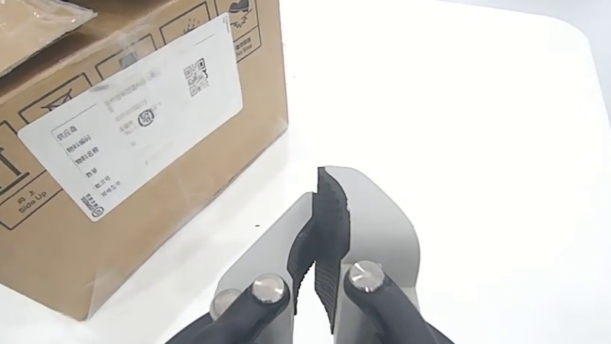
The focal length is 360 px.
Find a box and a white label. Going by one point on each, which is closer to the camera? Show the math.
Box: pixel (53, 3), depth ≈ 16.7 cm
White label: pixel (102, 144), depth ≈ 19.6 cm
Compare the depths: 16.7 < 19.6
Closer: box
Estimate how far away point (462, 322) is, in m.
0.244
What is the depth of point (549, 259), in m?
0.267
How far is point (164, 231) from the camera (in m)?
0.273
